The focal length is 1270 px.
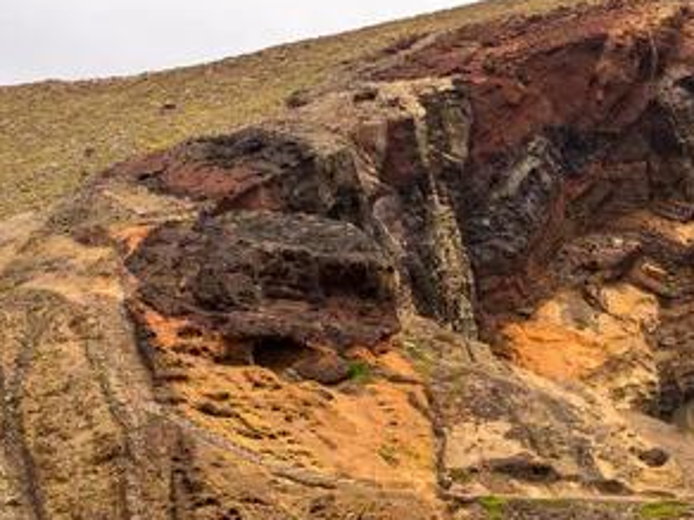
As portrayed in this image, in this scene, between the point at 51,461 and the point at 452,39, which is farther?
the point at 452,39

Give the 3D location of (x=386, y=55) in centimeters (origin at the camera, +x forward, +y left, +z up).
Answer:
(6011, -186, 953)

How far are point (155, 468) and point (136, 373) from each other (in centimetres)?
358

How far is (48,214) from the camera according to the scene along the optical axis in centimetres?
4165

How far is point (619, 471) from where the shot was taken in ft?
121

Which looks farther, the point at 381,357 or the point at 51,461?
the point at 381,357

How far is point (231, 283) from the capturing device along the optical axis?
34593 mm

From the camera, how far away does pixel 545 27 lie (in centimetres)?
5715

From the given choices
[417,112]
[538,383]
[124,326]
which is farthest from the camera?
[417,112]

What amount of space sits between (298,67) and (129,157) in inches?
697

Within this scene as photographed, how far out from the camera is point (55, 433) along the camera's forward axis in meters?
29.4

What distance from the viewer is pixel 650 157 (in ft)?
184

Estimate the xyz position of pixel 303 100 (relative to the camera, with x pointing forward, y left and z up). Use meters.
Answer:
(53.67, 1.80, 6.60)

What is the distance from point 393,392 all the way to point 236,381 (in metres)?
4.89

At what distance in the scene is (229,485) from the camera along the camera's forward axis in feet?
91.9

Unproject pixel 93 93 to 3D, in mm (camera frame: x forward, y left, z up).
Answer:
(66005, 12718, 8358)

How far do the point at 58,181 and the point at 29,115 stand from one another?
1671 centimetres

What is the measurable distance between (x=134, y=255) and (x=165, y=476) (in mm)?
9554

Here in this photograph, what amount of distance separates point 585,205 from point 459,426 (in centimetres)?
2237

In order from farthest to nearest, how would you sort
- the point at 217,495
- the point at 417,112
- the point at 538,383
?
the point at 417,112 > the point at 538,383 > the point at 217,495

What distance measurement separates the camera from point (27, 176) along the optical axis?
159 feet

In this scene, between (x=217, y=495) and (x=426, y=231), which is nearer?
(x=217, y=495)

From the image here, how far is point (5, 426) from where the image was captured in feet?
98.0
